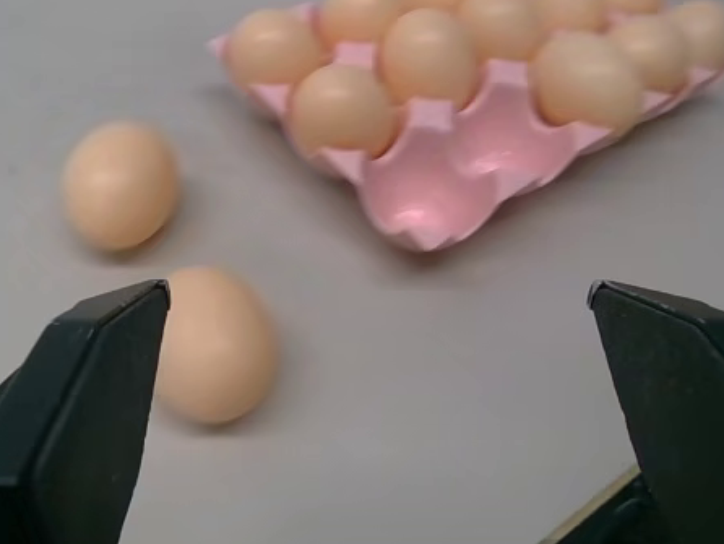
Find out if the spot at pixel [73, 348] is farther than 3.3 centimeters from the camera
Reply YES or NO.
YES.
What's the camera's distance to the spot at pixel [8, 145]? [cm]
That's 24.6 centimeters.
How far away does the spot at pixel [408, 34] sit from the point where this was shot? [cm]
That's 25.1 centimeters.
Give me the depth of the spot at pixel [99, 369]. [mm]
That's 71 millimeters.
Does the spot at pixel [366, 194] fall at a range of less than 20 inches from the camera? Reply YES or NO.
YES.
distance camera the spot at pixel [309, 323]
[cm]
Around 21.7 centimeters.
